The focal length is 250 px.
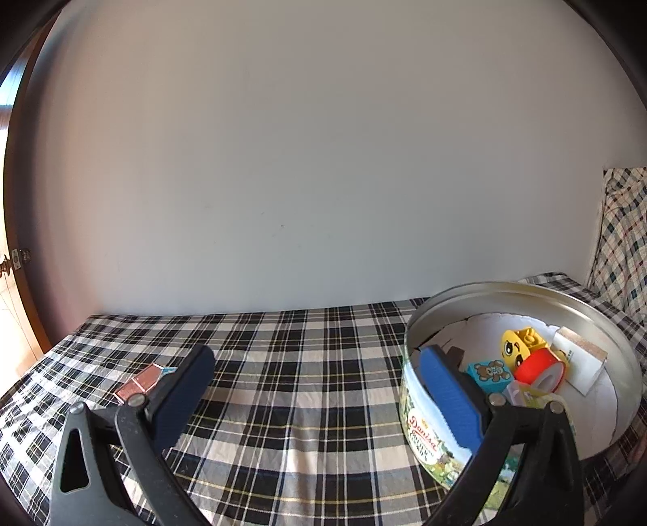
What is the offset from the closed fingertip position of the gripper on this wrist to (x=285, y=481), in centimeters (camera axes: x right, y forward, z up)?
(-2.2, 0.1, -11.2)

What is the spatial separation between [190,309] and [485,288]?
1.520 feet

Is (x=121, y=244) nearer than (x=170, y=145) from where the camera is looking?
No

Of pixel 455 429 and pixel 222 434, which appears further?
pixel 222 434

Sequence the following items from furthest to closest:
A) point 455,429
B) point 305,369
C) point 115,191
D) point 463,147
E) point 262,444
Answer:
1. point 115,191
2. point 463,147
3. point 305,369
4. point 262,444
5. point 455,429

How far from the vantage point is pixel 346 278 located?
37.8cm

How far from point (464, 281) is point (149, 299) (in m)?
0.58

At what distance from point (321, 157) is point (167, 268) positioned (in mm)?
317

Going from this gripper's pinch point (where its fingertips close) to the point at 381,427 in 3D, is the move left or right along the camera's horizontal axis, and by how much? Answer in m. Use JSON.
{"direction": "right", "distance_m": 0.054}

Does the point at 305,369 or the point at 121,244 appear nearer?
the point at 305,369

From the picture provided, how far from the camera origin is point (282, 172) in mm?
329

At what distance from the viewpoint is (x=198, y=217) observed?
13.89 inches

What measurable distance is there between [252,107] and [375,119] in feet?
0.60

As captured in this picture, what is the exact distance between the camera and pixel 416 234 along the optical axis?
35.3 cm

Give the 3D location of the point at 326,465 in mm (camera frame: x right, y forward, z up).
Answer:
(8, 144, -139)

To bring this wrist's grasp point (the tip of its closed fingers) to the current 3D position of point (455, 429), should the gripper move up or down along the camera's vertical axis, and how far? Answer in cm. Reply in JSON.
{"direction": "down", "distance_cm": 2.0}

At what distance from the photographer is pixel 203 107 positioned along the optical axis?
29.2 cm

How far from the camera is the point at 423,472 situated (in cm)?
12.2

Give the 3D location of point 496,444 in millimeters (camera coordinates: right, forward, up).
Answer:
(51, 43, -47)

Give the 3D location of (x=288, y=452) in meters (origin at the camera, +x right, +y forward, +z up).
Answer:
(-0.021, 0.157, -0.137)

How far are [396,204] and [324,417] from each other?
0.964 feet

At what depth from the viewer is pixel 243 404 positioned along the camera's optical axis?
21.0 cm

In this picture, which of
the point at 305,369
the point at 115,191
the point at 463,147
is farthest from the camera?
the point at 115,191

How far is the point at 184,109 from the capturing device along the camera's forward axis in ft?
0.95

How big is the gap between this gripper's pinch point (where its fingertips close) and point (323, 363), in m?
0.15

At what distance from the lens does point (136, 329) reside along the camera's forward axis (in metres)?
0.36

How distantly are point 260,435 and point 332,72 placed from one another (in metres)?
0.45
